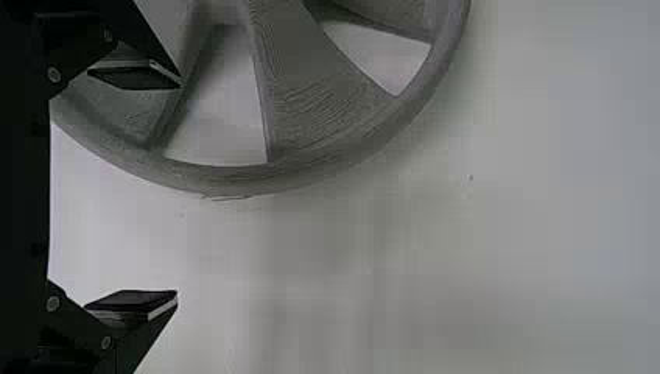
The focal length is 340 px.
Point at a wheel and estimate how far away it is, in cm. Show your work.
Location: (333, 116)
Opposite edges: (59, 98), (428, 98)
Apparent size = 428 - 59 = 369 px
Actual size ≈ 21.7 cm
Distance = focal length × actual size / apparent size = 340 × 21.7 / 369 = 20.0 cm
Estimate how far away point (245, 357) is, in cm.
22.2
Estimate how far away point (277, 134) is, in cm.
21.7
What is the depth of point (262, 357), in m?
0.222
